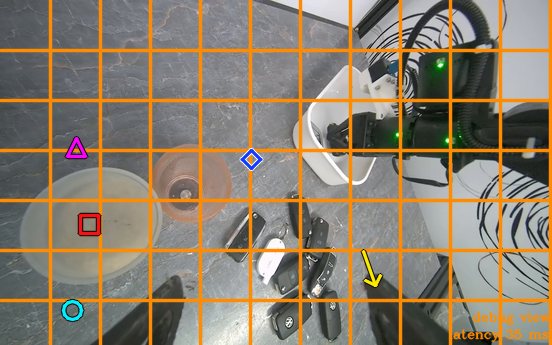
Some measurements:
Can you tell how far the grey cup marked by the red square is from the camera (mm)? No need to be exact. 115 millimetres.
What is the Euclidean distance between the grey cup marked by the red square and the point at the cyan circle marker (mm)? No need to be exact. 144 millimetres.
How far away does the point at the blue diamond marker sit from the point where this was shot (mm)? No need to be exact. 319 millimetres.
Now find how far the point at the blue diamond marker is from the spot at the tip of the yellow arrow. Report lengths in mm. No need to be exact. 257 millimetres.
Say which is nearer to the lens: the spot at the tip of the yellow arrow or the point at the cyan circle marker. The spot at the tip of the yellow arrow.
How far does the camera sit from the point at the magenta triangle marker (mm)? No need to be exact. 212 millimetres.
